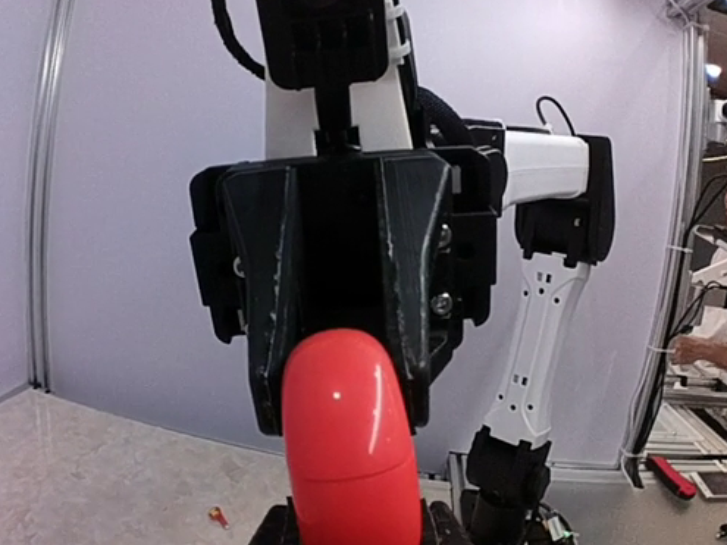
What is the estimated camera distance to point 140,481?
576 millimetres

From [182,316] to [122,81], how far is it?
39.2 centimetres

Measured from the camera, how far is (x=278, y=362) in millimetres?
99

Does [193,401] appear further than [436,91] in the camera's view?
Yes

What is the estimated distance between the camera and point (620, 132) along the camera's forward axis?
667mm

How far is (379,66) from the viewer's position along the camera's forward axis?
13.8 cm

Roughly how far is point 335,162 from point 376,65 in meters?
0.032

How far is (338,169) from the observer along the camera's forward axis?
15.3 cm

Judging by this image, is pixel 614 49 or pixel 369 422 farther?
pixel 614 49

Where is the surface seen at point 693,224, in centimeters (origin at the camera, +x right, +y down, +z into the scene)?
(47.9, -6.9, 64.7)

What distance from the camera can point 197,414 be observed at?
0.802 m

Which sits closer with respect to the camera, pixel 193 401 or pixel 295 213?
pixel 295 213

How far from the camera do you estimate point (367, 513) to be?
73 mm

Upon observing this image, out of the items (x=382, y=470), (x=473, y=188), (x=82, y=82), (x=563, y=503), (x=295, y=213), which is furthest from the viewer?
(x=82, y=82)

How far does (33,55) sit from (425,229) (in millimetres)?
871

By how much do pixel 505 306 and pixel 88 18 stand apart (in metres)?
0.824

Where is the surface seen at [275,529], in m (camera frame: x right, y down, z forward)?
(-0.015, 0.045, 0.083)

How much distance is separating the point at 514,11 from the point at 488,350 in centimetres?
49.4

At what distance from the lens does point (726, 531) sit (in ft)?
1.724

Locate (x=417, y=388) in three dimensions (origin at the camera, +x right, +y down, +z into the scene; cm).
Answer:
(1.0, 2.2, 9.8)

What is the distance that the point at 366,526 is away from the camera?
0.073 meters

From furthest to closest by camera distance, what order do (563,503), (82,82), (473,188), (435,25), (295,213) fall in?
1. (82,82)
2. (435,25)
3. (563,503)
4. (473,188)
5. (295,213)

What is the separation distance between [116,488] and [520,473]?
1.539ft
